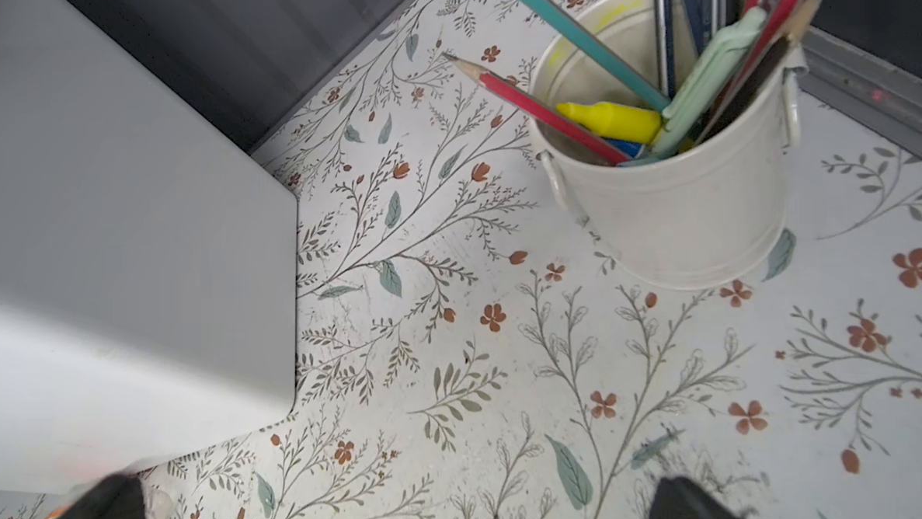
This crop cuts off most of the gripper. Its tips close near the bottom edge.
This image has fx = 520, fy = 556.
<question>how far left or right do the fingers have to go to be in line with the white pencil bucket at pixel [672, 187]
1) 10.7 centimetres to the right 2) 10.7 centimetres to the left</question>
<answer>1</answer>
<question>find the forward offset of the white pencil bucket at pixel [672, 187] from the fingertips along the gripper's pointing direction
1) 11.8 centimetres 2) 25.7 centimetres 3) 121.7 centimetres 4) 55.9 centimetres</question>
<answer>1</answer>
